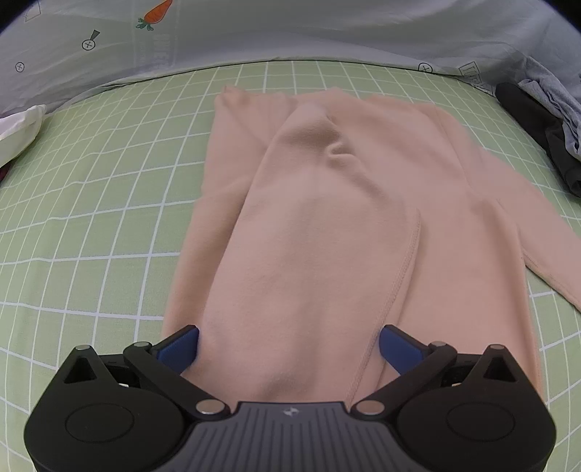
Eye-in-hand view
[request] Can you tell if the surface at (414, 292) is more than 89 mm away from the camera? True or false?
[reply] True.
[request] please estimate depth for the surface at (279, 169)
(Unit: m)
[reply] About 0.179 m.
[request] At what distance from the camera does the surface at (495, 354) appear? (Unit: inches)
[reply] About 2.8 in.
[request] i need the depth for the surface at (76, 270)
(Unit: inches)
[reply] About 6.8 in.
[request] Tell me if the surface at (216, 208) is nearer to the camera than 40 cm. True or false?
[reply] True.
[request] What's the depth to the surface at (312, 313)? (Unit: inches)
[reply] About 5.6 in.
